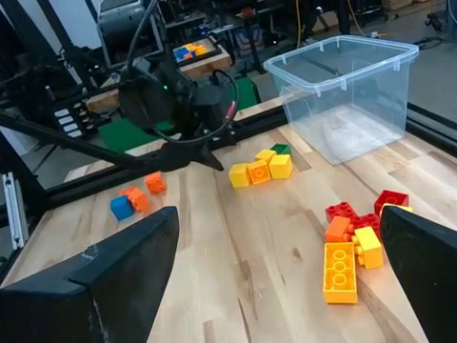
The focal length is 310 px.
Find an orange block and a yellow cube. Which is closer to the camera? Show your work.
Orange block: at (340, 229), depth ≈ 35.6 cm
Yellow cube: at (281, 165), depth ≈ 51.7 cm
Depths: 35.6 < 51.7
Closer: orange block
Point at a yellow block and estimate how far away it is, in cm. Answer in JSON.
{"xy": [340, 293], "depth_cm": 30.2}
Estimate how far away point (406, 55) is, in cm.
44.3
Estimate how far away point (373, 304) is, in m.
0.305
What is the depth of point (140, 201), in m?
0.556
